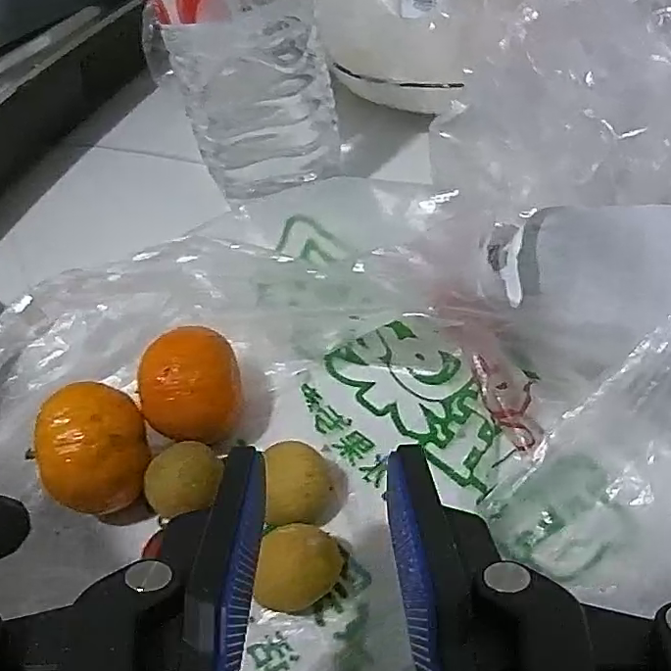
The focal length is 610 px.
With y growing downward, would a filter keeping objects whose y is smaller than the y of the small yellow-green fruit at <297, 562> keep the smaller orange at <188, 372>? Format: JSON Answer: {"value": "yes"}
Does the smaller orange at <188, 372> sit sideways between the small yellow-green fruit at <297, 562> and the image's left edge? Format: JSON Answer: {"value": "yes"}
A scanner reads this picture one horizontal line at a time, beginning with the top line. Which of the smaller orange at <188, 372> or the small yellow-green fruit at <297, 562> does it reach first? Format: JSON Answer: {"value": "the smaller orange"}
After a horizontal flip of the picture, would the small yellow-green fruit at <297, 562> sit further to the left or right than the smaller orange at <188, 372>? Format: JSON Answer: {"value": "left"}
